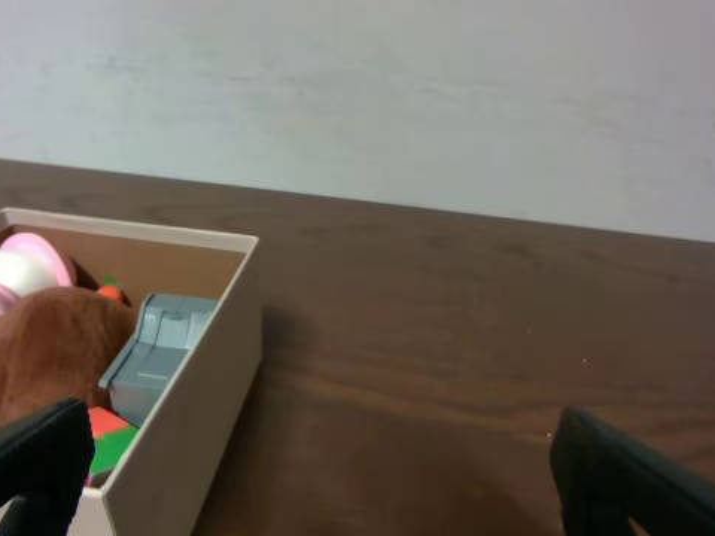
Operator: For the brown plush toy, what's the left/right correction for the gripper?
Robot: 13.6 centimeters to the left
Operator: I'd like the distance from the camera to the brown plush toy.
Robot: 24.1 centimeters
